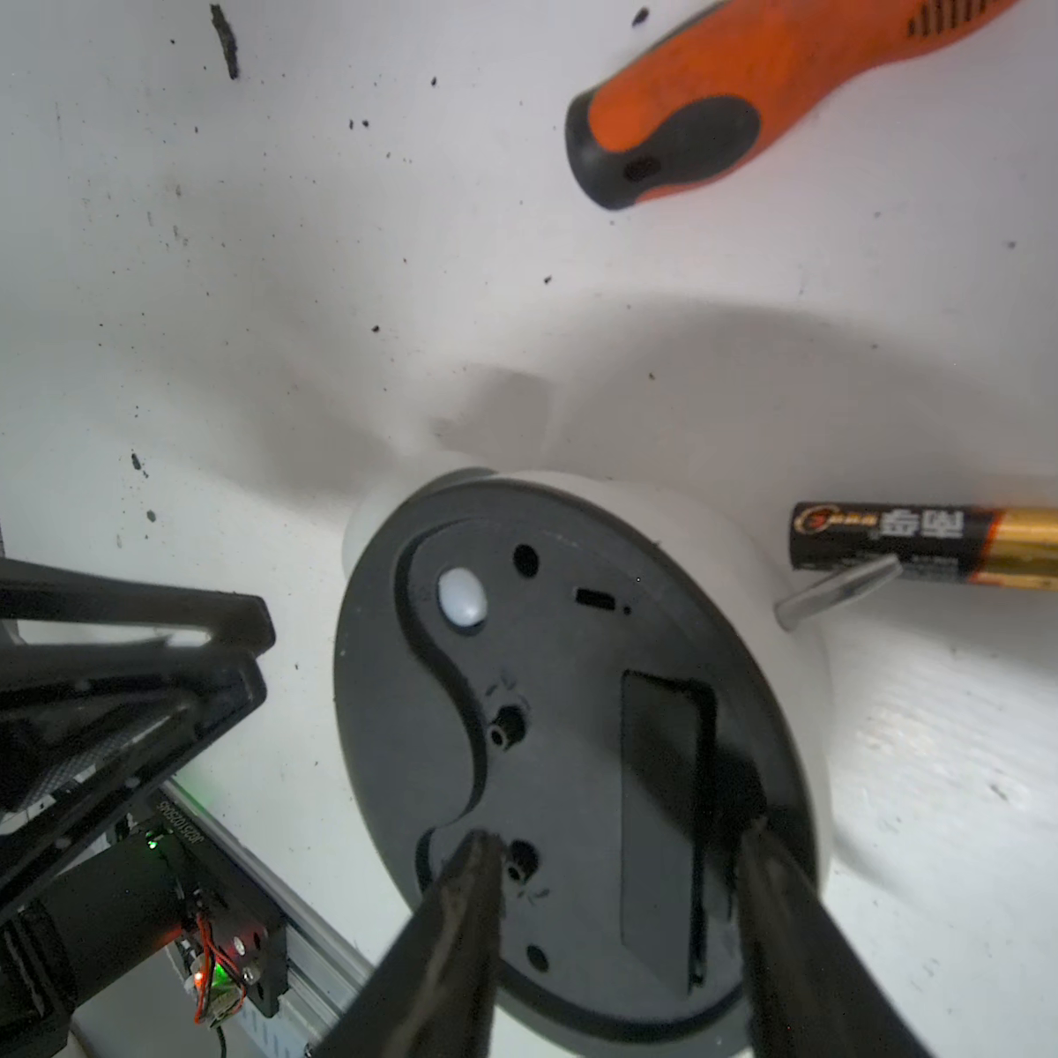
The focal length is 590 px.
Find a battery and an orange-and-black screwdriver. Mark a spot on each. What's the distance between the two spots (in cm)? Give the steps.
Battery: at (936, 548), depth ≈ 11.3 cm
Orange-and-black screwdriver: at (747, 81), depth ≈ 10.7 cm
Difference in the image plane ≈ 8.7 cm
Depth difference = 11.3 - 10.7 = 0.6 cm
Distance = √(difference in the image plane² + depth difference²) = √(8.7² + 0.6²) = 8.7 cm
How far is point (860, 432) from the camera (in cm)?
12.7
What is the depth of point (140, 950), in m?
0.327
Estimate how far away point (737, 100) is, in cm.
10.8
